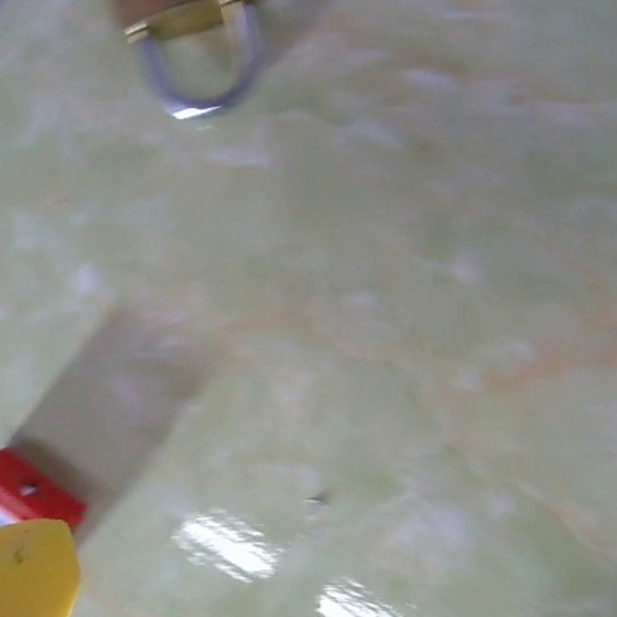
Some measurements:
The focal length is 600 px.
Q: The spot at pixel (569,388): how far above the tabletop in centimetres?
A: 0.0 cm
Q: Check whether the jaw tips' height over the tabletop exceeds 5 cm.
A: yes
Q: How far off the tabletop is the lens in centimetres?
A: 20.5 cm
